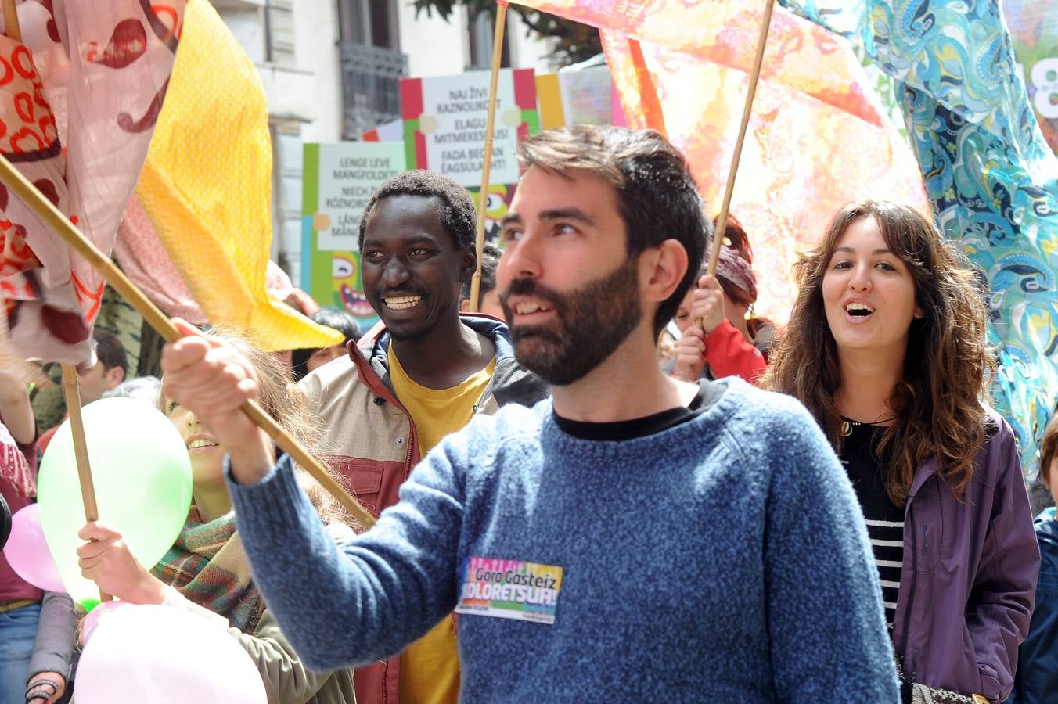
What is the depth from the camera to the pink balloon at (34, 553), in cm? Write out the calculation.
Edge pixels: (30, 504), (59, 593)
Real span parallel to the image plane ≈ 20.7 cm
Span in pixels = √((59 - 30)² + (593 - 504)²) = 94 px
Focal length ≈ 1320 px
Depth = focal length · real span / span in pixels = 1320 · 20.7 / 94 = 290.7 cm
